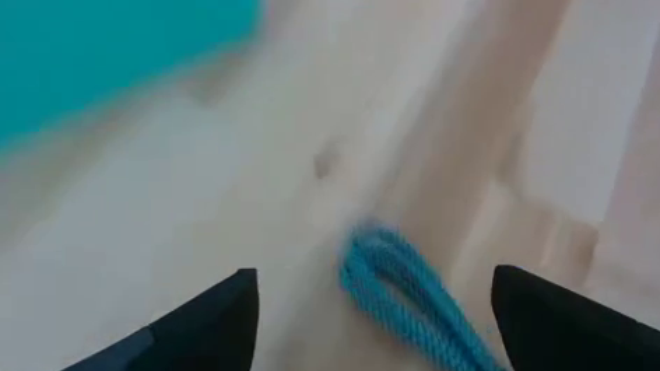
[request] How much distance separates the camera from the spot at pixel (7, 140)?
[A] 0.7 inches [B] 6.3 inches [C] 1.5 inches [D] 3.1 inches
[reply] B
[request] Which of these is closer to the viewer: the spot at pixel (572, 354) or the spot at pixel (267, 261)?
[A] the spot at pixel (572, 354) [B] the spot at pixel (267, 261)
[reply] A
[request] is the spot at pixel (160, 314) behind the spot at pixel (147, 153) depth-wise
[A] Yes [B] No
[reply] B
